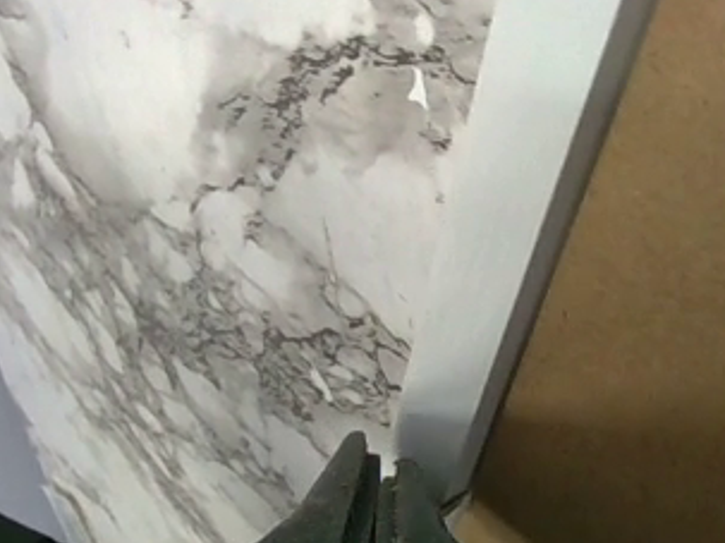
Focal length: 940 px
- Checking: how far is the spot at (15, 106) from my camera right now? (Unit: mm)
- That's 338 millimetres.
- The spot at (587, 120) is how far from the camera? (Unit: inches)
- About 3.7 inches from the camera.
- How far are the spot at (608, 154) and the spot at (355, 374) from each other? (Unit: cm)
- About 10.6 centimetres.
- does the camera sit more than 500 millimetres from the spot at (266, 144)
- no
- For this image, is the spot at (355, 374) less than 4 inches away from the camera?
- no
